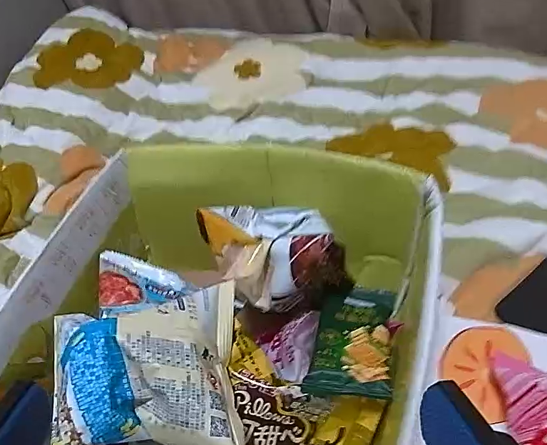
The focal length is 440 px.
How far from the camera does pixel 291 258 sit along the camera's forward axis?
0.27 metres

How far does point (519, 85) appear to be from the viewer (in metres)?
0.87

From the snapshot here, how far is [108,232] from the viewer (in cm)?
34.7

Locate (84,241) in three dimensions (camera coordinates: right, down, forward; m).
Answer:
(-0.149, 0.014, 0.322)

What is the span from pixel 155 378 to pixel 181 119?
33.25 inches

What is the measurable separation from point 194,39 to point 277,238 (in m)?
1.15

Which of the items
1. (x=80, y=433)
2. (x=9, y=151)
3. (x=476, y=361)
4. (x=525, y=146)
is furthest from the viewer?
(x=9, y=151)

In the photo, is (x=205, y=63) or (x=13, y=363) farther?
(x=205, y=63)

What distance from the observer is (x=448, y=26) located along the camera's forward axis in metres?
1.13

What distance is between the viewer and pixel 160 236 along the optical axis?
0.38m

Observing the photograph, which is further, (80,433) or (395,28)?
(395,28)

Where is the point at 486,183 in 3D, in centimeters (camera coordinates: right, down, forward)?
(37.3, -7.3, 70.0)

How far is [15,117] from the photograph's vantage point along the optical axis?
36.98 inches

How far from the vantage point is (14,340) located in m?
0.26

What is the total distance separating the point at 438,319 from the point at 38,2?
1503mm

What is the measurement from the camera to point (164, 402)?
193mm

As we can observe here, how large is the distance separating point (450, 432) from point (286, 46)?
111.7 centimetres

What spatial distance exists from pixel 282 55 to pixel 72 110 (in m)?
0.54

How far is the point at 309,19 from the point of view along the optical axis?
4.051 ft

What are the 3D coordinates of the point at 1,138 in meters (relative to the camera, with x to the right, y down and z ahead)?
(-0.654, -0.218, 0.901)

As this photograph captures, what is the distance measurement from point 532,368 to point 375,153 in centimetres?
56.6

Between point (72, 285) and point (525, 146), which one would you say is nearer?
point (72, 285)

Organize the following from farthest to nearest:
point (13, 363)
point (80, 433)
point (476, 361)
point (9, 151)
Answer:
1. point (9, 151)
2. point (476, 361)
3. point (13, 363)
4. point (80, 433)
